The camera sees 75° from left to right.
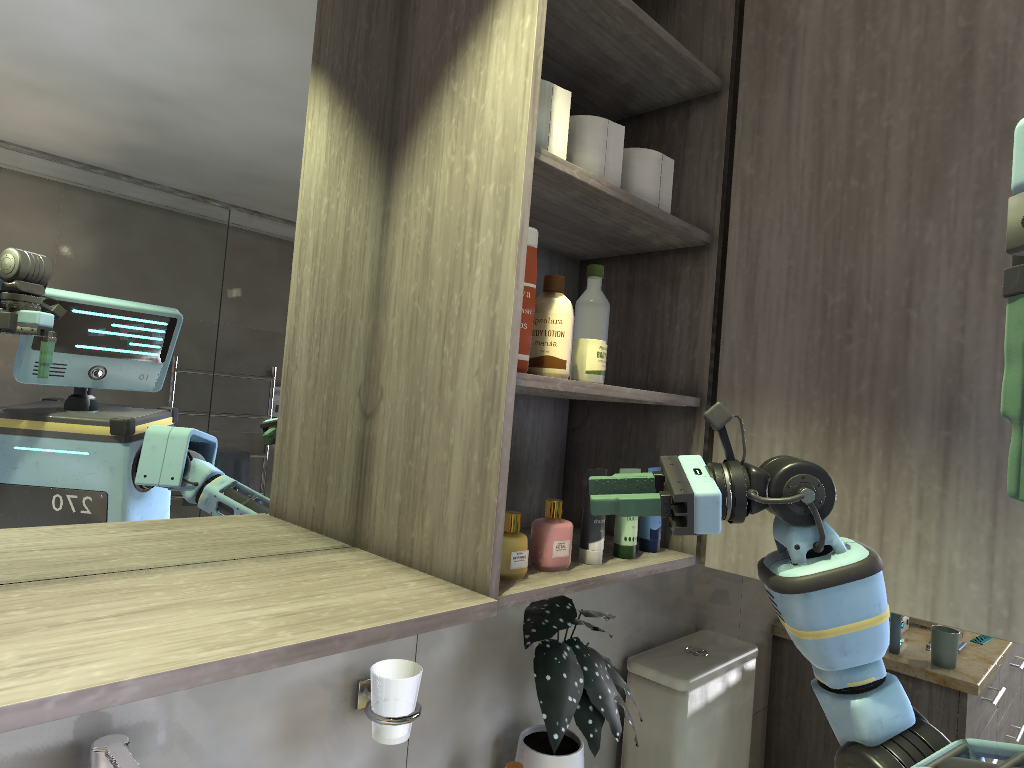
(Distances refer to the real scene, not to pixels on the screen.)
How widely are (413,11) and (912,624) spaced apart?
2.384m

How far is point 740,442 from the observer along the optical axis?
1.065 m

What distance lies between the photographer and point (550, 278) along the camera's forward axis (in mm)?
910

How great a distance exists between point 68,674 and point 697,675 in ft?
4.143

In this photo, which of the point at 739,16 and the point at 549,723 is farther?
the point at 739,16

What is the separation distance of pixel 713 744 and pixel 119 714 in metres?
1.237

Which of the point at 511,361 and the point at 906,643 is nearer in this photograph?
the point at 511,361

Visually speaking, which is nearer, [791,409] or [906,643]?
[791,409]

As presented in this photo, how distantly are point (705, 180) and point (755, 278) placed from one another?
20.9 centimetres

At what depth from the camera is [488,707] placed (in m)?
1.200

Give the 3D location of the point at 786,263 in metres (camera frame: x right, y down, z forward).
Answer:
(0.430, -0.189, 1.037)

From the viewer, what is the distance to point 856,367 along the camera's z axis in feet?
3.130

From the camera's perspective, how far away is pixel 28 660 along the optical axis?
497mm

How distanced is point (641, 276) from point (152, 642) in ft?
3.150

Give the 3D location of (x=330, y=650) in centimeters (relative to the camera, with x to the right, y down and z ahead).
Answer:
(-16.4, 24.1, 59.8)

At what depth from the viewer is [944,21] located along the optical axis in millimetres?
913

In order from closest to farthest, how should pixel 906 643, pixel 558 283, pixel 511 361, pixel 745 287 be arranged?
1. pixel 511 361
2. pixel 558 283
3. pixel 745 287
4. pixel 906 643

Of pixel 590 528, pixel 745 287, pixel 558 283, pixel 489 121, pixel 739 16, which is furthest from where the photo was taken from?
pixel 739 16

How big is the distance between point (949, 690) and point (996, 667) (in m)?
0.273

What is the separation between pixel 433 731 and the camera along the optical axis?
3.638 feet

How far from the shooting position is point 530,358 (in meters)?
0.909

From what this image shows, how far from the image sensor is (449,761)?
44.76 inches

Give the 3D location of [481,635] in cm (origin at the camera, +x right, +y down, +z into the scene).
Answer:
(-5.4, 44.9, 118.2)
